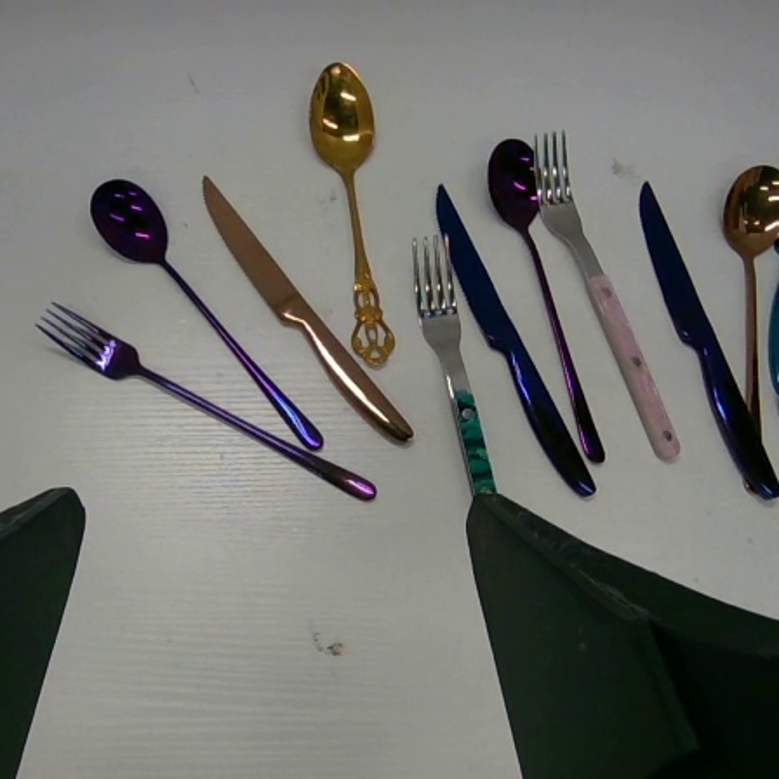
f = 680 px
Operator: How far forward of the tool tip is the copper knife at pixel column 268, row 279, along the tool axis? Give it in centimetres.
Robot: approx. 25.0 cm
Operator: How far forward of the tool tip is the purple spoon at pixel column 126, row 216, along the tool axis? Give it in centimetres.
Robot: approx. 27.2 cm
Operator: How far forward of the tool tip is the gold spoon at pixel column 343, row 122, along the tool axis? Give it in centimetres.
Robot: approx. 33.8 cm
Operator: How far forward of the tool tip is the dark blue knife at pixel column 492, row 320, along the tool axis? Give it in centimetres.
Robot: approx. 22.4 cm
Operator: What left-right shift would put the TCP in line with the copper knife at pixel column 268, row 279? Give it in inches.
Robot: left by 0.5 in
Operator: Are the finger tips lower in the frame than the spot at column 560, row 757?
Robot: no
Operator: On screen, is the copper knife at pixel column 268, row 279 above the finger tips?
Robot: yes
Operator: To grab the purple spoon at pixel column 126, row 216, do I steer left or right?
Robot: left
